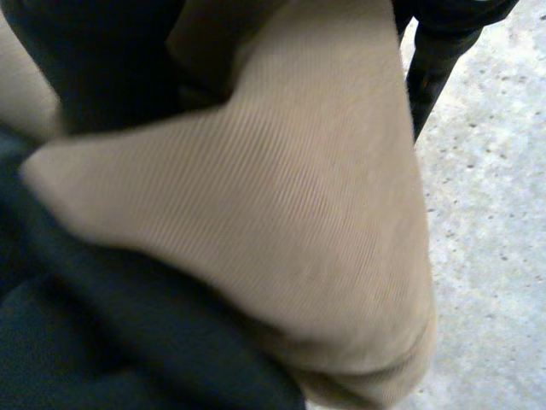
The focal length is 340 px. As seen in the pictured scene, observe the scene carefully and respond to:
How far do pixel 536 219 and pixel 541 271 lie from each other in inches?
3.01

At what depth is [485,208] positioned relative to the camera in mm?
503

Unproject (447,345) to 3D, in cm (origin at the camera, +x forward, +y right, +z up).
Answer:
(45.3, 24.1, -19.5)

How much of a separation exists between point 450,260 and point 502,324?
10.5 cm

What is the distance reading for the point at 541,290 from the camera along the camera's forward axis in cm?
46.3

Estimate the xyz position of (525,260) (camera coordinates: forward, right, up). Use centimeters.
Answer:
(47.6, 36.5, -8.4)

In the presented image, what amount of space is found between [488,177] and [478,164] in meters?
0.025

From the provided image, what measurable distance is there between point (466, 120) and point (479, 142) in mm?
44

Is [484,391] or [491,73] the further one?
[491,73]

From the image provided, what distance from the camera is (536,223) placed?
49.0 cm

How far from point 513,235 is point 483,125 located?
0.183 meters

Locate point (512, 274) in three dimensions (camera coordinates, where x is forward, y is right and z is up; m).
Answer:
(0.472, 0.344, -0.103)

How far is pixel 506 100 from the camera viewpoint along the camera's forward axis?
552 mm

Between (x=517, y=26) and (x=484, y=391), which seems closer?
(x=484, y=391)

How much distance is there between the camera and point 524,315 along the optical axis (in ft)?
1.493

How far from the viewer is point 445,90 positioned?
1.863 ft

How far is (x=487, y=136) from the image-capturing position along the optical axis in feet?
1.760

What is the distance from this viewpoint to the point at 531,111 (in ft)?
1.782

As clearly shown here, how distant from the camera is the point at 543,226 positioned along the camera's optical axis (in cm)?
48.8

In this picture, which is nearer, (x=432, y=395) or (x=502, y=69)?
(x=432, y=395)

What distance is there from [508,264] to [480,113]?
24.7 cm
